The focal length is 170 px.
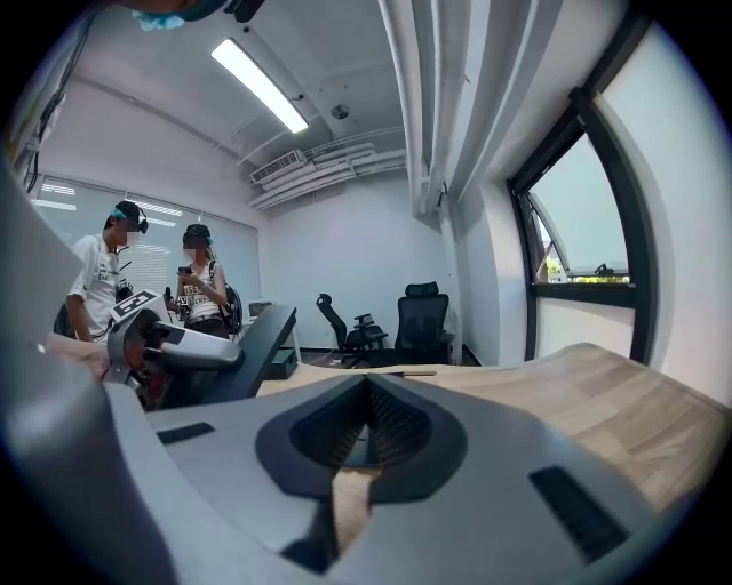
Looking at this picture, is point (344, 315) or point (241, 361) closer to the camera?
point (241, 361)

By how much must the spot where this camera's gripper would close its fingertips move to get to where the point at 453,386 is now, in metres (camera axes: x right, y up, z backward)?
(0.238, -0.202, -0.287)

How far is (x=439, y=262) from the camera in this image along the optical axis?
2.124 m

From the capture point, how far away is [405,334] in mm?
1552

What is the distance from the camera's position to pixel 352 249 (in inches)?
94.75

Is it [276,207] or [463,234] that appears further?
[276,207]

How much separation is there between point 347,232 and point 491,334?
2.145 metres

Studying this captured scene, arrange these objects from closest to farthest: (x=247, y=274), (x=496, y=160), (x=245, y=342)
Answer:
(x=245, y=342) < (x=496, y=160) < (x=247, y=274)

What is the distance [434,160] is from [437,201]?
25.55 inches

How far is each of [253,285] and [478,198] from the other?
3172 mm

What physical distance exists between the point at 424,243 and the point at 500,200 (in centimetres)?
116.5

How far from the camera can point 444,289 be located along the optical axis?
6.954ft

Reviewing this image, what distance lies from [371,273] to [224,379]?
2.263 metres

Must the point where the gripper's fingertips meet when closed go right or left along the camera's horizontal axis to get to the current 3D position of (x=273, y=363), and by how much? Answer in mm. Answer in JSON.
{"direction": "left", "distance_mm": 306}

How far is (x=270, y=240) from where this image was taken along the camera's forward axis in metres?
2.760

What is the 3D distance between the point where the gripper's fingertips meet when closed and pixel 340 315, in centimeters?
242.3

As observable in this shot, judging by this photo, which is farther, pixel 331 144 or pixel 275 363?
pixel 331 144

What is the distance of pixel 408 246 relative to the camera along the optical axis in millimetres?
2219

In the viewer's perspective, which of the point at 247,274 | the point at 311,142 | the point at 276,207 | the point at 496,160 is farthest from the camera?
the point at 276,207

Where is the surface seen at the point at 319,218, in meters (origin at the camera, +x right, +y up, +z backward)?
(-0.717, 1.113, -2.537)

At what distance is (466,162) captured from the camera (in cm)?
111.7

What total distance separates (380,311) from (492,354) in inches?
56.83

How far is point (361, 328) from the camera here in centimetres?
190.3

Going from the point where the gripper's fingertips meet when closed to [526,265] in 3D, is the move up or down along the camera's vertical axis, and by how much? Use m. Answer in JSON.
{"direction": "up", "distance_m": 0.231}

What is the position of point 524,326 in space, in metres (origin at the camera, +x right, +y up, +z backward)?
(1.185, -0.271, -1.012)

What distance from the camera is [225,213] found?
2.050 meters

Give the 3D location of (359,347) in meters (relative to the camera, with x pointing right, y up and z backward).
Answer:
(-0.076, -0.735, -2.126)
